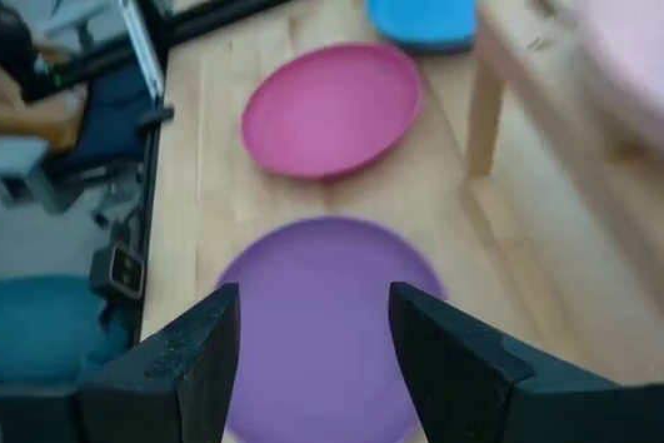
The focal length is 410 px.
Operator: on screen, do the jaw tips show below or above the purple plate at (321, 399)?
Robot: The jaw tips appear above the purple plate at (321, 399) in the shot.
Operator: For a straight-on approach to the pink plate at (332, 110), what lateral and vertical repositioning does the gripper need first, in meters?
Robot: About 0.048 m right and 0.018 m up.
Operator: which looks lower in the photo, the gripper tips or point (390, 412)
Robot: In the photo, point (390, 412) appears lower than the gripper tips.
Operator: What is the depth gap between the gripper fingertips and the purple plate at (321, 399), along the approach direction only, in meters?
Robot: About 0.141 m along the axis.
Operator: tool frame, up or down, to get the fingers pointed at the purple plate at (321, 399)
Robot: Move the gripper down.
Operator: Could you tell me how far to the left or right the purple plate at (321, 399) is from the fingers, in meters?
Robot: About 0.021 m right, I think.
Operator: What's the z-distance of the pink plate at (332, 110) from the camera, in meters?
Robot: Roughly 0.461 m from the viewpoint.
